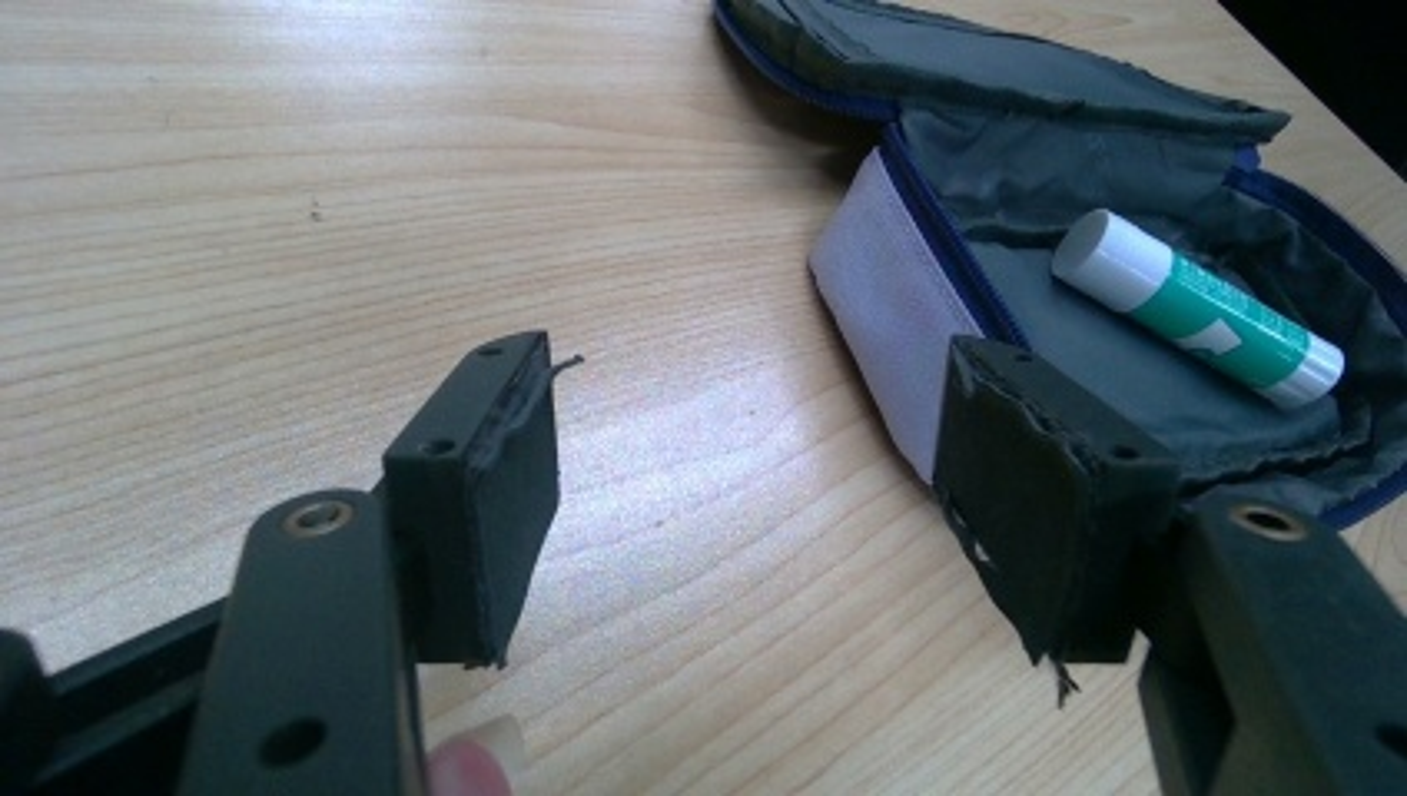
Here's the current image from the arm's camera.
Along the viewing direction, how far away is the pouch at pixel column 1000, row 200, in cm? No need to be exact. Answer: 25
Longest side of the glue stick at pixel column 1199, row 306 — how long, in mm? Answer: 100
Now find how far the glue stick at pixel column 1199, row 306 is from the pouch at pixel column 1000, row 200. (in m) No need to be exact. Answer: 0.07
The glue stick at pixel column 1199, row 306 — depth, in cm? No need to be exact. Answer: 23
